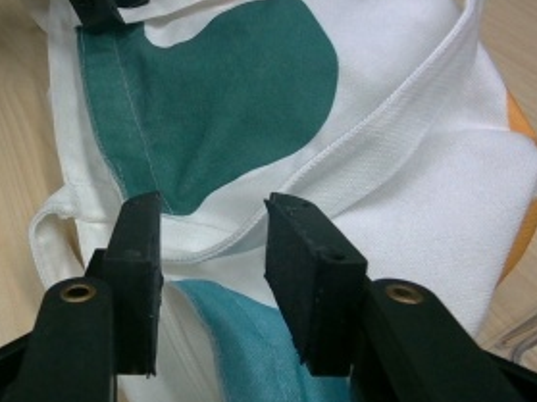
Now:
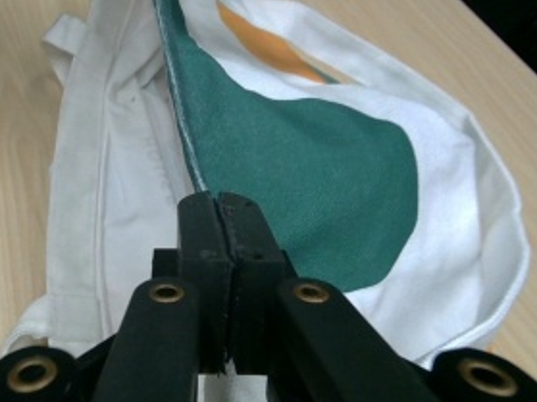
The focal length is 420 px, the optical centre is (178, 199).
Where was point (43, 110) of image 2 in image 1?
[33, 56]
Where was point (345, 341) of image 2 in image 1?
on the gripper
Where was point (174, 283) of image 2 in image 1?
on the gripper
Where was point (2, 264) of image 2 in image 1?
[17, 182]
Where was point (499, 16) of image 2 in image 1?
out of view
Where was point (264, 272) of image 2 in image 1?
on the gripper
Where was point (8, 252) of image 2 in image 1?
[21, 172]
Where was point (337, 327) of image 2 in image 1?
on the gripper
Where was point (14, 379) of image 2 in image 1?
on the gripper
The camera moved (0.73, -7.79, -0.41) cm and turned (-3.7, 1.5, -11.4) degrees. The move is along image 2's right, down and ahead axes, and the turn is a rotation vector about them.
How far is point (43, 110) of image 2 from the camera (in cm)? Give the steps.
In image 1: (33, 56)
Lens distortion: small
With the camera's turn undone = (33, 56) rotated by (3.7, -1.5, 11.4) degrees = (52, -4)
Parallax in y = -4 − 110 = -114 px
Pixels from centre = -4 − 199 = -203 px
Depth = (focal length × move down − pixels from centre × move ahead) ÷ parallax = (420 × (-7.79) − (-203) × (-0.41)) ÷ (-114) = (-3271.8 − 83.23) ÷ (-114) = -3355.03 ÷ (-114) = 29.4 cm
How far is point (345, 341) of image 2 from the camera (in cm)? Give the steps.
In image 1: it moves with the camera, so can't triangulate
Depth by eye ≈ 6.0 cm
